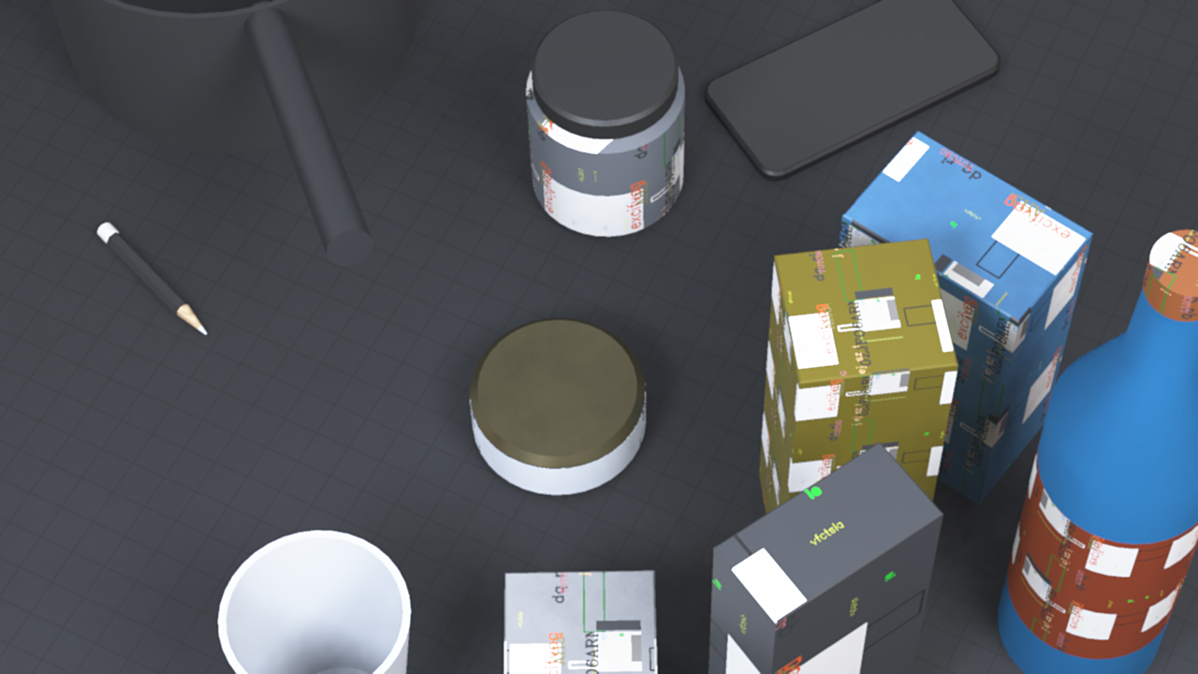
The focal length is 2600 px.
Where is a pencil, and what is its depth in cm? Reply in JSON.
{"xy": [148, 274], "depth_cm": 132.6}
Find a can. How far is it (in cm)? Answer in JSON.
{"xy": [558, 406], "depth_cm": 124.9}
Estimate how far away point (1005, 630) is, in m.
1.206
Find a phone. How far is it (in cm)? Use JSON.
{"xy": [849, 82], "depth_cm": 138.4}
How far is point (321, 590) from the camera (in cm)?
116.0
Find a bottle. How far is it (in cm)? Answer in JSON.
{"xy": [1113, 490], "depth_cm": 104.5}
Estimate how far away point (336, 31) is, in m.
1.324
